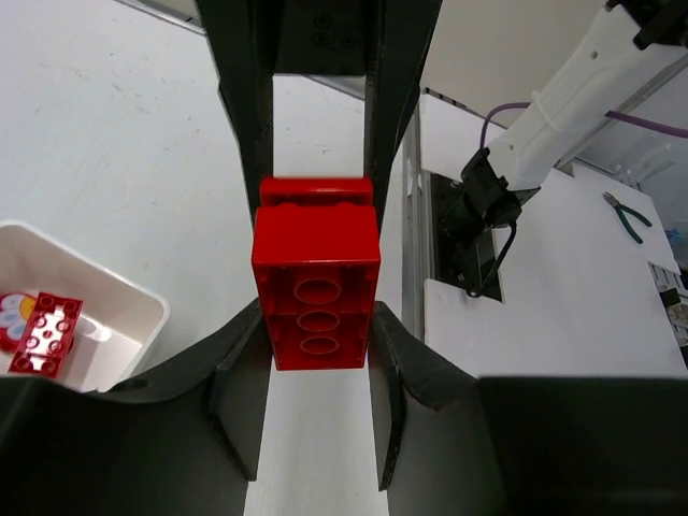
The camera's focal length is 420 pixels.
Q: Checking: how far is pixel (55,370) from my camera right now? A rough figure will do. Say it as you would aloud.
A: thirty-two centimetres
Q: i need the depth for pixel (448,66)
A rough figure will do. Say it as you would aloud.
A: seventy-four centimetres
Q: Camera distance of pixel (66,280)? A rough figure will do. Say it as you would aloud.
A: thirty-five centimetres
